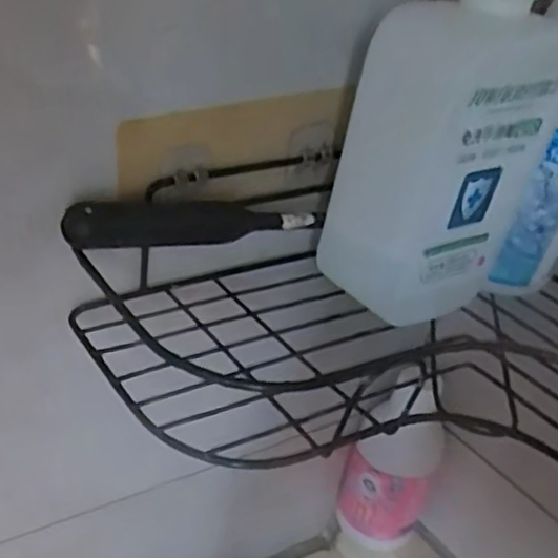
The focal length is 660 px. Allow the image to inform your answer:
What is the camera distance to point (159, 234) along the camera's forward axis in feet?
0.976

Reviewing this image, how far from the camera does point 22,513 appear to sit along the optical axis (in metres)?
0.354

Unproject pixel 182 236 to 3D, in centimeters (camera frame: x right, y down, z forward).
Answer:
(-4.6, -1.8, 30.5)

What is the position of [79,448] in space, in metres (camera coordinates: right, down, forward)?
(-0.115, 0.097, 0.356)

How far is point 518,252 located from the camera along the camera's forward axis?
1.225ft

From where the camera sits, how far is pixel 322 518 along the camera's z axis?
572 mm

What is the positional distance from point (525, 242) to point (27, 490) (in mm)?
298

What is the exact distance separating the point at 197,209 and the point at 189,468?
0.659 feet

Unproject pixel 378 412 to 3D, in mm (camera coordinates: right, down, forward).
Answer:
(72, 103, 510)

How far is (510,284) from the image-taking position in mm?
386

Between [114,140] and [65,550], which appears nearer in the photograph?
[114,140]

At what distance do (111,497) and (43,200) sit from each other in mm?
215

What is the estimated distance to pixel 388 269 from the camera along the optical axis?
0.334 metres

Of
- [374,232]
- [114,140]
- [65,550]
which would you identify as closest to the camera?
[114,140]

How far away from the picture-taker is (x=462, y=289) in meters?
0.365

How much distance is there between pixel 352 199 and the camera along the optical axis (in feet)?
1.121

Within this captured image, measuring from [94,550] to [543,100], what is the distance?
1.169 ft

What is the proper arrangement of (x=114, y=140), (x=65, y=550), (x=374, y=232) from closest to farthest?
(x=114, y=140) < (x=374, y=232) < (x=65, y=550)

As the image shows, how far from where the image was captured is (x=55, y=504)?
1.206 ft

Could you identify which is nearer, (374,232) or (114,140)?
(114,140)

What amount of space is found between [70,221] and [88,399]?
11.2cm

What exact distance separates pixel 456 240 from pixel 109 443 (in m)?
0.215
